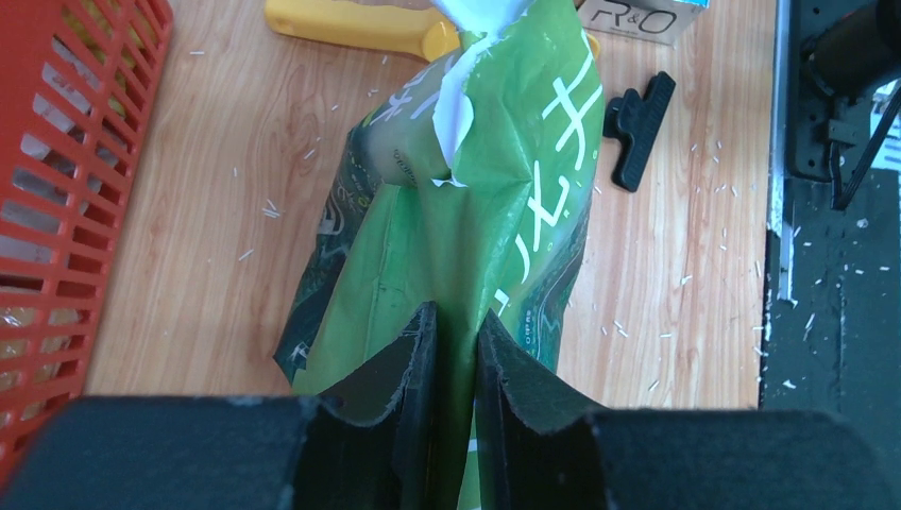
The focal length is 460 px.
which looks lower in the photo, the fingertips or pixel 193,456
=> pixel 193,456
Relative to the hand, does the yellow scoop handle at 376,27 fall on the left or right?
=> left
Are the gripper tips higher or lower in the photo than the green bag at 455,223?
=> lower
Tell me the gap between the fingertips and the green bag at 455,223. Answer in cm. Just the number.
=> 3.1
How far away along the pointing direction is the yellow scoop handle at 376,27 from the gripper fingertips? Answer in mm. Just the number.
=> 237
